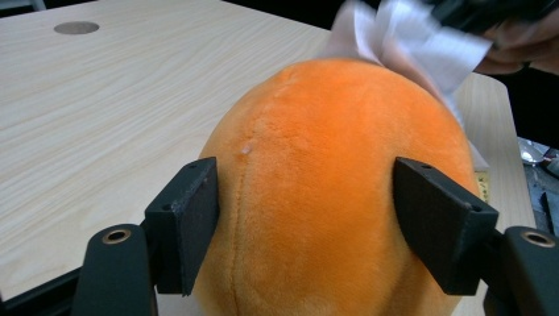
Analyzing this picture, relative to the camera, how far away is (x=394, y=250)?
3.36 inches

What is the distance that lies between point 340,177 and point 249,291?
0.138 feet

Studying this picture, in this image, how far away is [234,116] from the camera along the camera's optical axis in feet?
0.35

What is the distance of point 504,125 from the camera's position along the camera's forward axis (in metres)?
0.30

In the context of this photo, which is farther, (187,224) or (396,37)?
(396,37)

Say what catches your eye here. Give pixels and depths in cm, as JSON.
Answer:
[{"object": "table", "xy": [98, 117], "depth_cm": 23.3}, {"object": "orange plush ball", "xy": [330, 190], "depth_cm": 8.5}]

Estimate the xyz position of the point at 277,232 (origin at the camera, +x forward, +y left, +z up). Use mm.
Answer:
(82, 1, -21)

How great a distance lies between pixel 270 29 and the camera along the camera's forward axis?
43.1 centimetres

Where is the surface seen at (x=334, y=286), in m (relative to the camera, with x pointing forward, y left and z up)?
(0.080, -0.015, -0.036)

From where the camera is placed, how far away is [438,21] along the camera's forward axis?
0.435ft

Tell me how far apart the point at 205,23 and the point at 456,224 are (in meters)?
0.44

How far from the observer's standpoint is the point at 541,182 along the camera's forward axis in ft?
4.27

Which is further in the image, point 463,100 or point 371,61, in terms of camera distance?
point 463,100

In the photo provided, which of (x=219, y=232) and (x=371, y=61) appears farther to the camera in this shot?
(x=371, y=61)

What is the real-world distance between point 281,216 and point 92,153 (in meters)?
0.18

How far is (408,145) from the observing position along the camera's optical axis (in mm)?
95

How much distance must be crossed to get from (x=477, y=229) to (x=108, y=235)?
83 millimetres

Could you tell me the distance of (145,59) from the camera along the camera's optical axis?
1.037 ft
